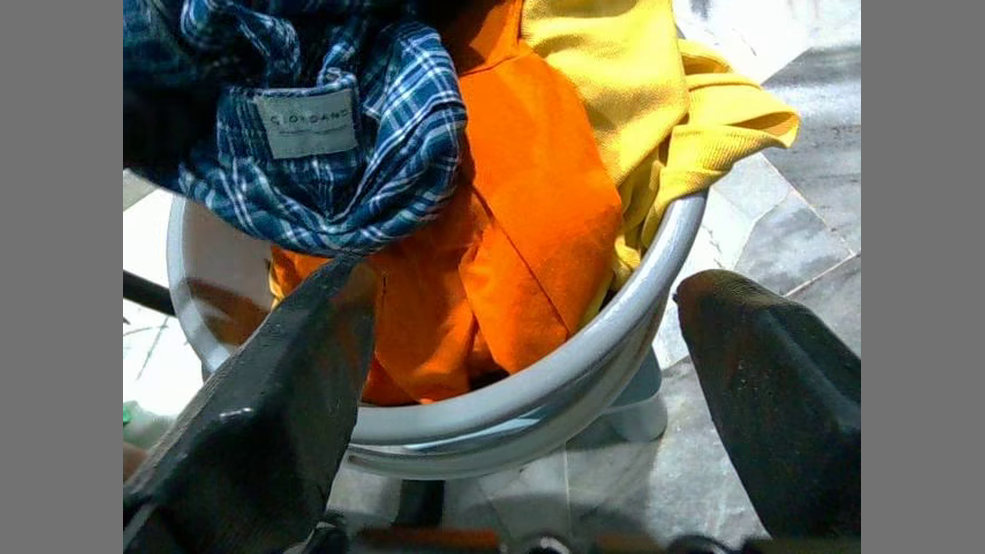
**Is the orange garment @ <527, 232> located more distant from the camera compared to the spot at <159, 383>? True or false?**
false

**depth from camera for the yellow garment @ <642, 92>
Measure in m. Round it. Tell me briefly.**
0.23 metres, roughly.

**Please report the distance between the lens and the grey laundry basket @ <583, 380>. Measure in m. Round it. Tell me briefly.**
The grey laundry basket @ <583, 380> sits about 0.21 metres away.

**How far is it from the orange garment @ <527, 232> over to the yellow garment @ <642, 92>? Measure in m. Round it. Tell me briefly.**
They're about 0.09 metres apart.

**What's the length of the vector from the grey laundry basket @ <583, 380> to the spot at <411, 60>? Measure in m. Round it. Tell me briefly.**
I get 0.16 metres.

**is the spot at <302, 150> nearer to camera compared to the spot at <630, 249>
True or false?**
true

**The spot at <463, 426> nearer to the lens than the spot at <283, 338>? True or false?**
false

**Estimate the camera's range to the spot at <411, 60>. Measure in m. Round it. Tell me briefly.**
I'd say 0.21 metres.

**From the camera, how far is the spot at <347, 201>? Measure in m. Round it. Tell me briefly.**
The depth is 0.21 metres.

